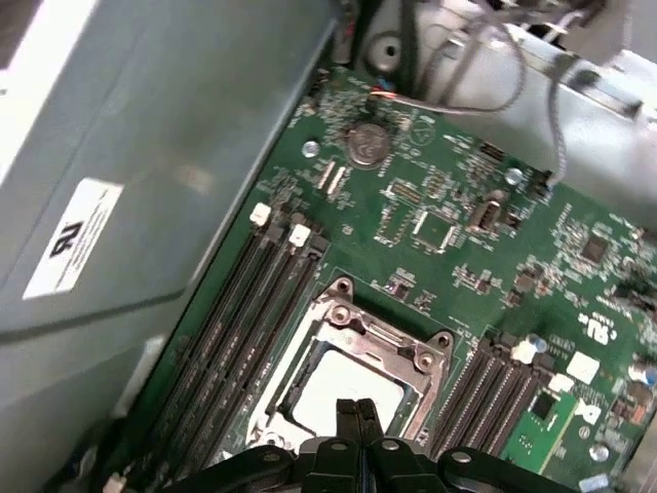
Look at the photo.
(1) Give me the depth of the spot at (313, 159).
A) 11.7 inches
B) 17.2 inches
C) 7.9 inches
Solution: C
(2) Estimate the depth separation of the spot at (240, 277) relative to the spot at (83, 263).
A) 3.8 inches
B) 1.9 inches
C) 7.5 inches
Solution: A
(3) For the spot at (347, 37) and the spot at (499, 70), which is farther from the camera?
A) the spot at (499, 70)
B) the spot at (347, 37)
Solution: A
